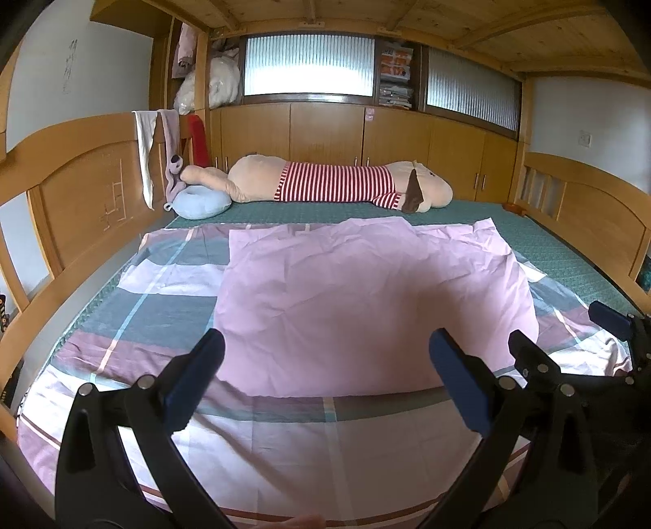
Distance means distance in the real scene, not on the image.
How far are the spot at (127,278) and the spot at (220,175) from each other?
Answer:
68 centimeters
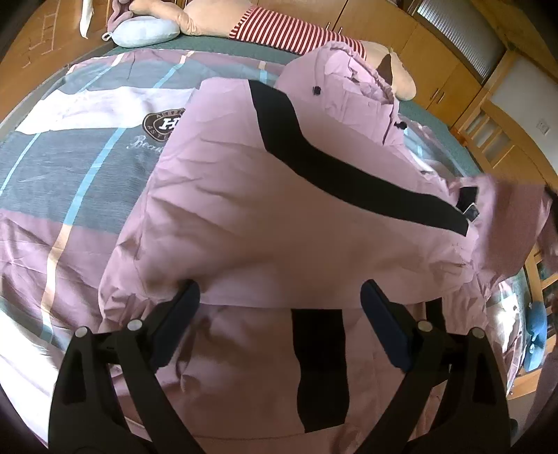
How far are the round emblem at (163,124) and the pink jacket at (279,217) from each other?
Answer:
22 centimeters
